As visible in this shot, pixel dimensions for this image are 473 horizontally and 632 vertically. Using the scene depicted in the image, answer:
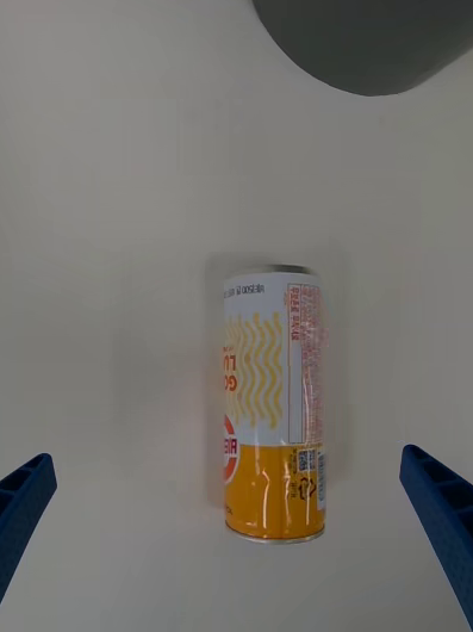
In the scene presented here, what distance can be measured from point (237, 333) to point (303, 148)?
136mm

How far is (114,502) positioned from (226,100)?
9.55 inches

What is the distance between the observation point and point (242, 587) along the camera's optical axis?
25.8cm

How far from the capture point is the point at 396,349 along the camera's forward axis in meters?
0.294

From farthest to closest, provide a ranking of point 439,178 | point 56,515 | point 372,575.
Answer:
point 439,178 > point 372,575 > point 56,515

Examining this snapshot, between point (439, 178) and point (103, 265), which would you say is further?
point (439, 178)

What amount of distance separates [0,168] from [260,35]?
17.9cm

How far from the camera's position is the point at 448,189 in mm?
318

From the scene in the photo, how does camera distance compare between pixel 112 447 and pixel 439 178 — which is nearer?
pixel 112 447

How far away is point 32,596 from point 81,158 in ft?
0.772

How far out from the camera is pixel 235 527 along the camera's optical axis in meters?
0.228

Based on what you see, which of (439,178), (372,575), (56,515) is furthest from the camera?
(439,178)

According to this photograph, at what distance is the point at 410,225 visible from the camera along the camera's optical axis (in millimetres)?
308

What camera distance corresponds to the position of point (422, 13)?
9.17 inches

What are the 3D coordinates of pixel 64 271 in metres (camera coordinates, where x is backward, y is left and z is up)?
(-0.254, 0.093, 0.024)

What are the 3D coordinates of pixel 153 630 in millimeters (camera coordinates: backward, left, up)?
(-245, 45, -170)

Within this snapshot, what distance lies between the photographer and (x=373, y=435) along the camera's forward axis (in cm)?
28.4

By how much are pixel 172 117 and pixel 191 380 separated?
15.5 centimetres

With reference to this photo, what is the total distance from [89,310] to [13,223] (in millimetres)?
61

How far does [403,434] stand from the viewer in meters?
0.288

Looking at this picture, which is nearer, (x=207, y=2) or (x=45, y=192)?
(x=45, y=192)

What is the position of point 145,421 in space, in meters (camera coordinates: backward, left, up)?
(-0.255, 0.050, -0.058)

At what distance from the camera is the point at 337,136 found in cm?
30.4
